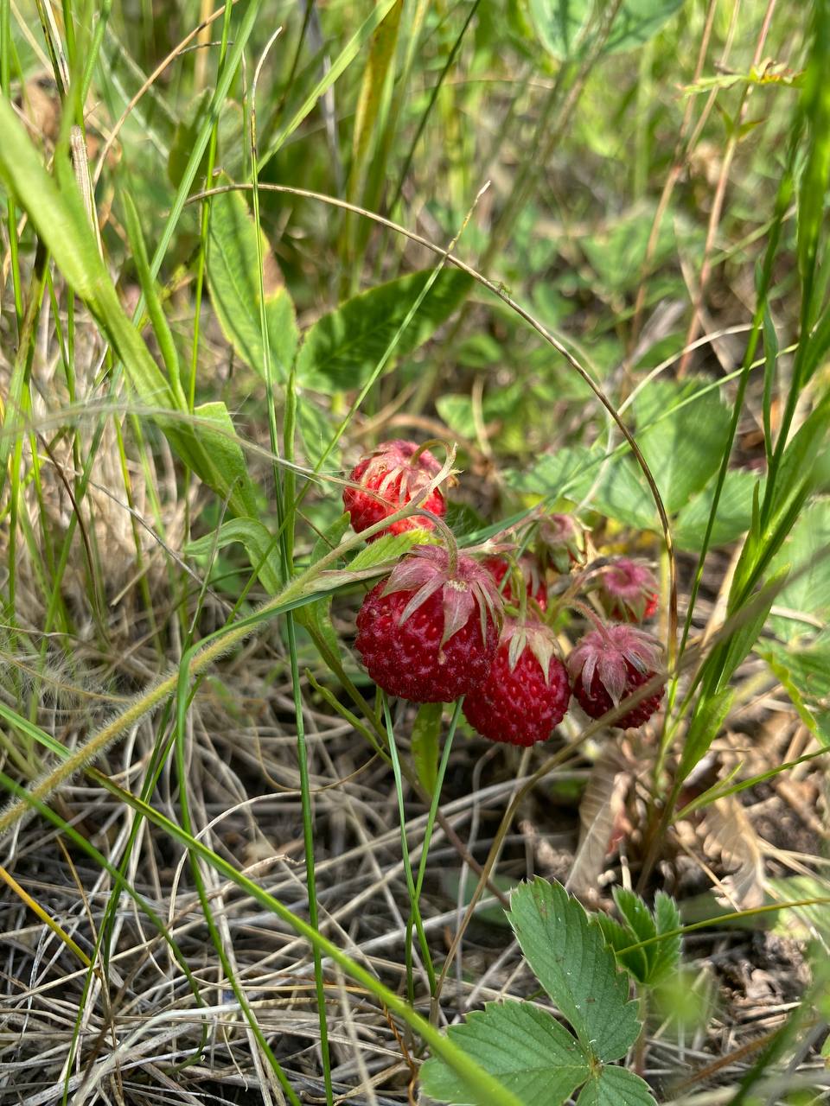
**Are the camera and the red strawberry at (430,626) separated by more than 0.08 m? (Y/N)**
Y

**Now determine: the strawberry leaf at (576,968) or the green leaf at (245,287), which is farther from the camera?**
the green leaf

